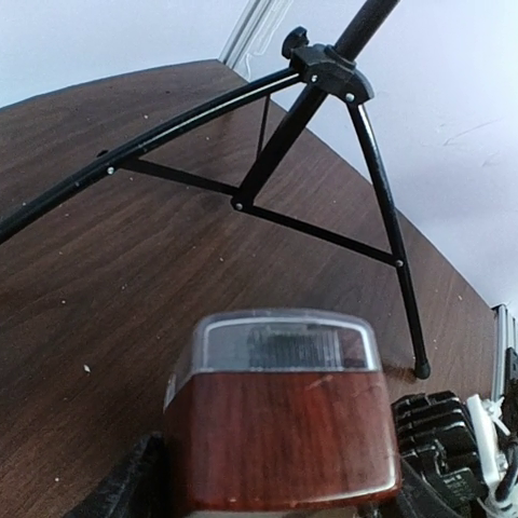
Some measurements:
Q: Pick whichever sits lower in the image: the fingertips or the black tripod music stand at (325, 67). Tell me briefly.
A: The fingertips are lower in the image.
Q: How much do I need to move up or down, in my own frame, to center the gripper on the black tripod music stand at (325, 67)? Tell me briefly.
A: You need 4.7 inches up.
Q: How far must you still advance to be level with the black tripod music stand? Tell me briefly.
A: 7.6 inches along the approach axis.
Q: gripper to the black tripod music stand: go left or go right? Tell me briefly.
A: For the black tripod music stand, it's right.
